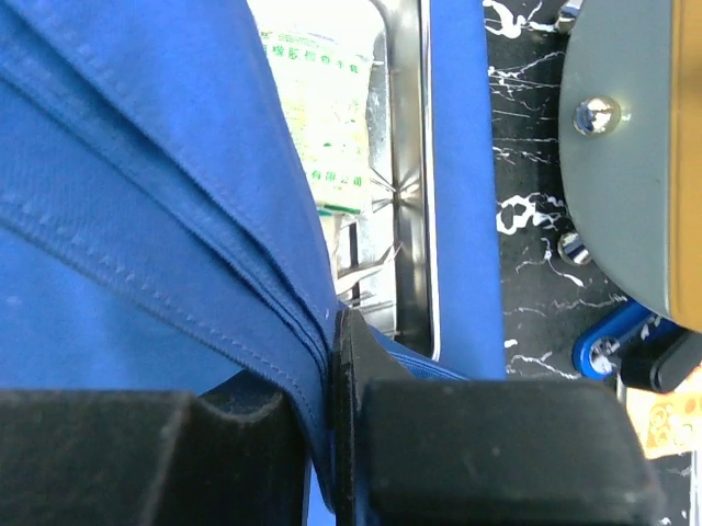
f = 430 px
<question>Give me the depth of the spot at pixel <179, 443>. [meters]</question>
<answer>0.035 metres</answer>
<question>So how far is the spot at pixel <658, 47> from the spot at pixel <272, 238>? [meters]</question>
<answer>0.225 metres</answer>
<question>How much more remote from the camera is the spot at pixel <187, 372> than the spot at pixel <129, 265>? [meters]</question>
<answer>0.140 metres</answer>
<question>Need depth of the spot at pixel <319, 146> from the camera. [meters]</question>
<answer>0.227 metres</answer>
